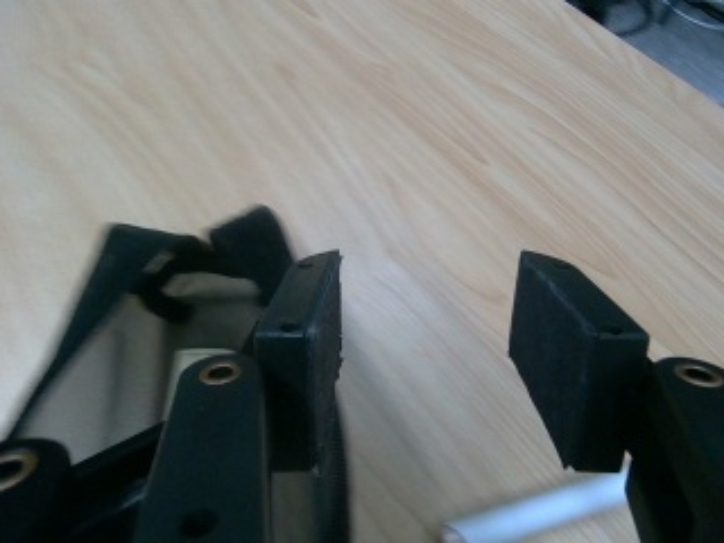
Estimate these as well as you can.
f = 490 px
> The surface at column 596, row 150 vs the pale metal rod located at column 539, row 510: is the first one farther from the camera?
yes
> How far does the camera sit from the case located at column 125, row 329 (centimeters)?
roughly 22 centimeters
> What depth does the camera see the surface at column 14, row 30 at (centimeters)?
roughly 33 centimeters
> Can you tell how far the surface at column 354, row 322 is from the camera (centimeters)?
roughly 23 centimeters
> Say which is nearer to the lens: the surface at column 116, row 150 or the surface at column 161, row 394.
the surface at column 161, row 394
